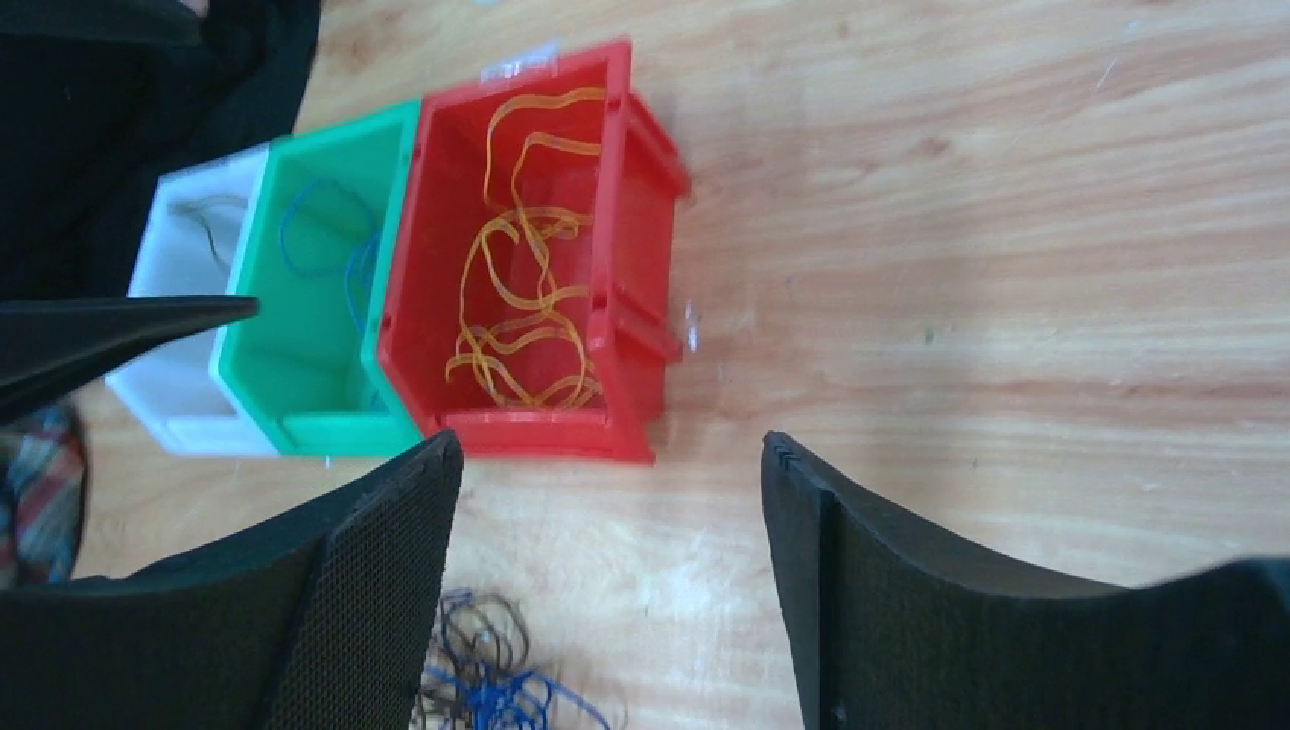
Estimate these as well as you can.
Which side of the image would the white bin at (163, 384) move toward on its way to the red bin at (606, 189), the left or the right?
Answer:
right
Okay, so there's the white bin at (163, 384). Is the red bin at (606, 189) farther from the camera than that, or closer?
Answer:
closer
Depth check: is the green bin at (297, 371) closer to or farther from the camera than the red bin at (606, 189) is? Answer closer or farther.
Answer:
farther
